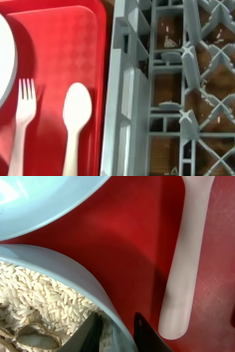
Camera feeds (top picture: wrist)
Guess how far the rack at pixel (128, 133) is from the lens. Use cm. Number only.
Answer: 26.8
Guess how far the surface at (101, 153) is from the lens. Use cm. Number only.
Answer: 33.7
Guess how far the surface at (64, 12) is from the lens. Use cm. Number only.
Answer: 41.9
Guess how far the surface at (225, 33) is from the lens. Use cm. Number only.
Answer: 33.6
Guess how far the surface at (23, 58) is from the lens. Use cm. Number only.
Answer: 41.6
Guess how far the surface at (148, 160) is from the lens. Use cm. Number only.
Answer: 31.9
